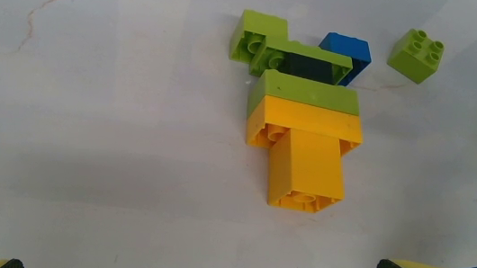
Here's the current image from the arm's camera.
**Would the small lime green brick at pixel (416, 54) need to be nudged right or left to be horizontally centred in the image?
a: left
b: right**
a: left

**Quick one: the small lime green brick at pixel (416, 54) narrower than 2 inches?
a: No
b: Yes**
b: Yes

